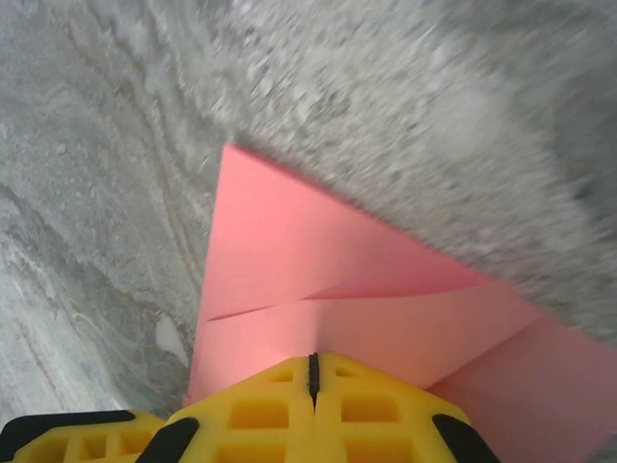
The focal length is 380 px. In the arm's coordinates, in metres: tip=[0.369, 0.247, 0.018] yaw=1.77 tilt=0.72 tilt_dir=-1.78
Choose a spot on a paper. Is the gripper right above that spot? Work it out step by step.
Paper: at (290, 261)
Spot straight below the gripper: (323, 368)
Offset right in the picture ≈ -0.007 m
Offset up in the picture ≈ 0.028 m
Picture right, in the arm's axes = (cos(yaw), sin(yaw)) = (cos(1.77), sin(1.77)) = (-0.198, 0.980)
Picture up, in the arm's axes = (-sin(yaw), cos(yaw)) = (-0.980, -0.198)
Move = offset right * picture right + offset up * picture up = -0.007 * (-0.198, 0.980) + 0.028 * (-0.980, -0.198) = (-0.026, -0.012) m
New position = tip + move = (0.369, 0.247) + (-0.026, -0.012) = (0.343, 0.235) m
Length of the move = sqrt((-0.026)^2 + (-0.012)^2) = 0.029 m
Lined up (within 0.02 m)? 0.029 >= 0.02, so no
